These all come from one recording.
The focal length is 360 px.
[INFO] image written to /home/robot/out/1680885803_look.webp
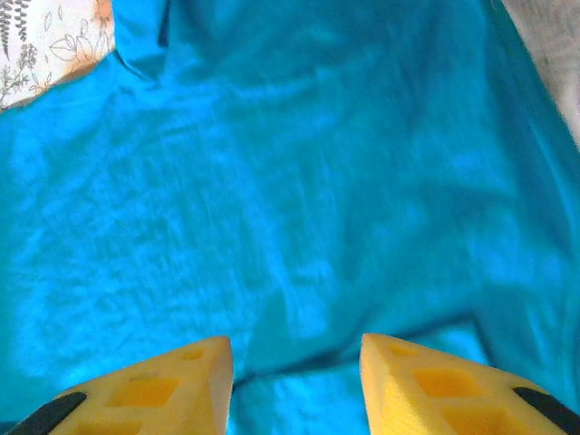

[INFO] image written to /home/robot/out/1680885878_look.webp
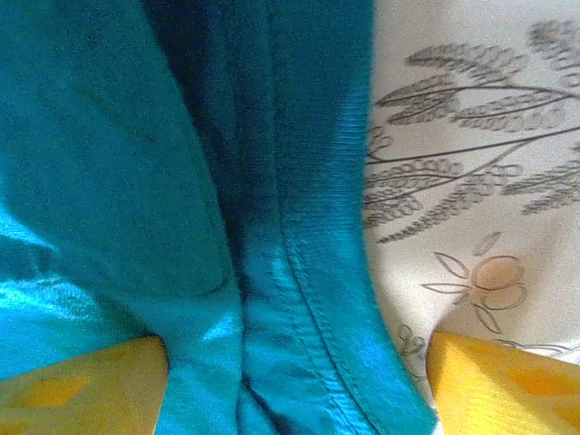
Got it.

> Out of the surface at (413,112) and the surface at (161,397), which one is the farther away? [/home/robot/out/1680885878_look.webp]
The surface at (161,397)
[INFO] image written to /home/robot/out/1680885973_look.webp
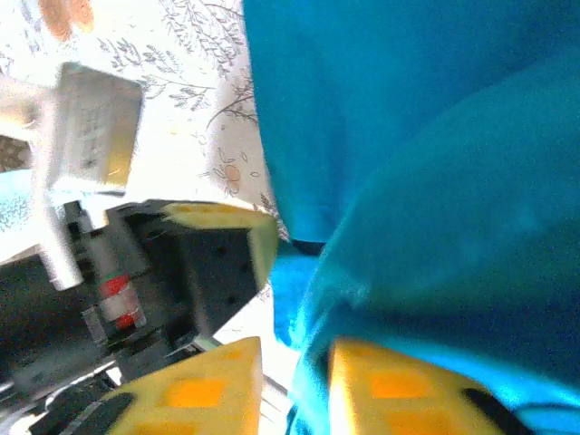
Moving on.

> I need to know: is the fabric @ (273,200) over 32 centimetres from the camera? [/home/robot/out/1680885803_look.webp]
No
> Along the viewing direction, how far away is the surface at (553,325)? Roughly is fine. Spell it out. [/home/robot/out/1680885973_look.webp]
Ten centimetres
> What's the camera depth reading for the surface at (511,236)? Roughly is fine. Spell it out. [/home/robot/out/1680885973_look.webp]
Ten centimetres
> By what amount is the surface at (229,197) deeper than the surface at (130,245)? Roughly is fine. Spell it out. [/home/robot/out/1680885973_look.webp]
Eleven centimetres
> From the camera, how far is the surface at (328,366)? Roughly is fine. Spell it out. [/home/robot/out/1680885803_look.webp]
Twenty-one centimetres
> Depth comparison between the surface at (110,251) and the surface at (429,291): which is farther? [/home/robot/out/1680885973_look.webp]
The surface at (110,251)
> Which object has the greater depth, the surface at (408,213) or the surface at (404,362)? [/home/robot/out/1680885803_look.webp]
The surface at (408,213)
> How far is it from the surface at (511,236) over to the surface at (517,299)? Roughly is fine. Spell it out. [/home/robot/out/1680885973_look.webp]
Two centimetres
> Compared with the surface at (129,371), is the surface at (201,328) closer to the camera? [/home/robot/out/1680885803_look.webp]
No
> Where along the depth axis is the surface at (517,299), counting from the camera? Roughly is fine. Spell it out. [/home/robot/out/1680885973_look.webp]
Ten centimetres
